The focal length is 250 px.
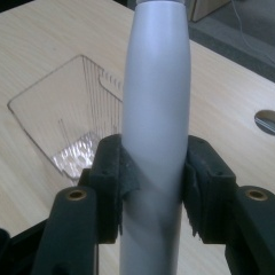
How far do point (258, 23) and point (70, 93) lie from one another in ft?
6.472

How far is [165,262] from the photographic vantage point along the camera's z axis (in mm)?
94

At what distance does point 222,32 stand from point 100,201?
1908 millimetres

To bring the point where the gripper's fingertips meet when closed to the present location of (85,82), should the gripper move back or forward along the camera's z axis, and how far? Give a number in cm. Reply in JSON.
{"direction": "forward", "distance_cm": 15.7}

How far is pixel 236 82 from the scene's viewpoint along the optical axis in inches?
16.37

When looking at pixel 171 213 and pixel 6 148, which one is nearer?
pixel 171 213

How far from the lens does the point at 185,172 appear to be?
91mm

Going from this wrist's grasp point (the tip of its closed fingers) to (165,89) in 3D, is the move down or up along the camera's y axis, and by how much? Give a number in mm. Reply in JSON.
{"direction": "up", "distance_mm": 22}

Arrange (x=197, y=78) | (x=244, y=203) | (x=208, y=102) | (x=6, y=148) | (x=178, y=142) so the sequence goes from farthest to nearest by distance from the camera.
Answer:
1. (x=197, y=78)
2. (x=208, y=102)
3. (x=6, y=148)
4. (x=178, y=142)
5. (x=244, y=203)

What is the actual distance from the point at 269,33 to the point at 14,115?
6.438ft

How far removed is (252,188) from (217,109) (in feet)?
1.053

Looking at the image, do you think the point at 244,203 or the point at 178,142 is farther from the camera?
the point at 178,142

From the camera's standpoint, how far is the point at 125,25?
50.4 cm

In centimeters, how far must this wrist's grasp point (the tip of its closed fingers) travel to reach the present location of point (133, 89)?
3.6

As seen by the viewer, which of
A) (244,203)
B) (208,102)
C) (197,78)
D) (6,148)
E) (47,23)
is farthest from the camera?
(47,23)

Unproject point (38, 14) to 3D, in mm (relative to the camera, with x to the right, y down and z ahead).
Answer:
(-210, -261, 516)

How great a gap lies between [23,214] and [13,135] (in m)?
0.115

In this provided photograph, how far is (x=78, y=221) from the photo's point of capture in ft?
0.191

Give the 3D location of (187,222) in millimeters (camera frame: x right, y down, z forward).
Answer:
(54, 93, 274)

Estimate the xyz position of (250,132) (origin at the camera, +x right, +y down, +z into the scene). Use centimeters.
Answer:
(15.8, -0.7, 35.5)

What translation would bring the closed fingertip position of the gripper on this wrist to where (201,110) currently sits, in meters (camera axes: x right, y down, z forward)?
(0.090, -0.047, 0.262)

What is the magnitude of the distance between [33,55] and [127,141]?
417 mm

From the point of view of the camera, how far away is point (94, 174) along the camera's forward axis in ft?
0.237

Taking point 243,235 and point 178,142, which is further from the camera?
point 178,142

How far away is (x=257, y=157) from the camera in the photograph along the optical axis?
12.99 inches

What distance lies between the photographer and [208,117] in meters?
0.367

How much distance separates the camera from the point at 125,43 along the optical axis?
0.468 m
